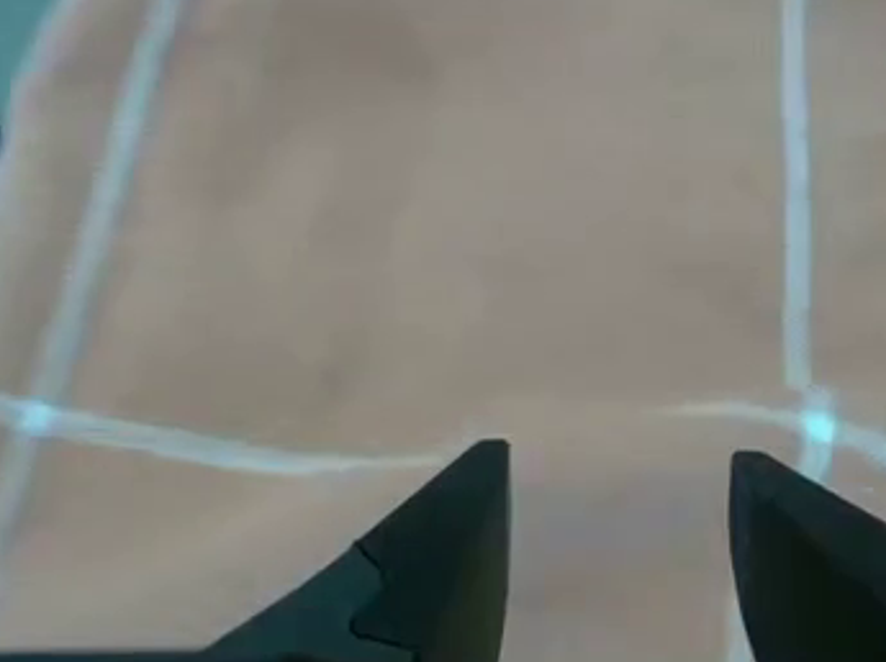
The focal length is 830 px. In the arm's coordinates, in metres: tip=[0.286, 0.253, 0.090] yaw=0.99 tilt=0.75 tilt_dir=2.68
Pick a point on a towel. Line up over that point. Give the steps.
Towel: pixel (571, 178)
Going straight down, the gripper lands at: (633, 567)
Offset right in the picture ≈ -0.014 m
Offset up in the picture ≈ 0.107 m
Picture right, in the arm's axes = (cos(yaw), sin(yaw)) = (cos(0.99), sin(0.99)) = (0.549, 0.836)
Picture up, in the arm's axes = (-sin(yaw), cos(yaw)) = (-0.836, 0.549)
Move = offset right × picture right + offset up × picture up = -0.014 × (0.549, 0.836) + 0.107 × (-0.836, 0.549) = (-0.097, 0.047) m
New position = tip + move = (0.286, 0.253) + (-0.097, 0.047) = (0.189, 0.300) m
Length of the move = √((-0.097)² + 0.047²) = 0.108 m
Lined up to begin with (within 0.02 m)? 0.108 ≥ 0.02, so no
